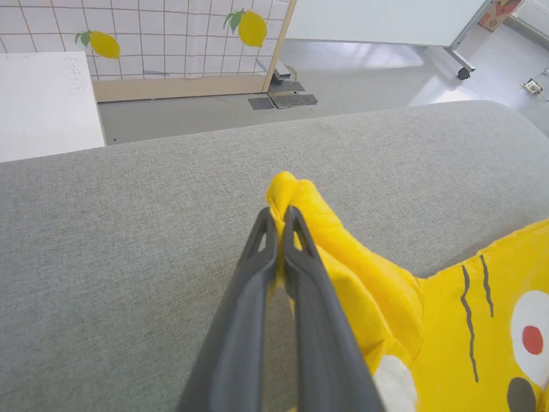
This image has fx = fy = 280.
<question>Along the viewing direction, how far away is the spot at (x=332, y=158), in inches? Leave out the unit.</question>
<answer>10.9</answer>
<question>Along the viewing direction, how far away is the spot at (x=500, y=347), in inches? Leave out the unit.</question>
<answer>8.1</answer>
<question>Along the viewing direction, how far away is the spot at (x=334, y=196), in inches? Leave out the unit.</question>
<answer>9.7</answer>
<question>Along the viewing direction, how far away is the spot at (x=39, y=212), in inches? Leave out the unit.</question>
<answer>6.8</answer>
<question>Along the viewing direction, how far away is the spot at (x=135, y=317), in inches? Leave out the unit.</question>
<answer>6.1</answer>
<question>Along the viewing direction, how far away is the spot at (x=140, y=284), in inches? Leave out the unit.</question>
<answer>6.5</answer>
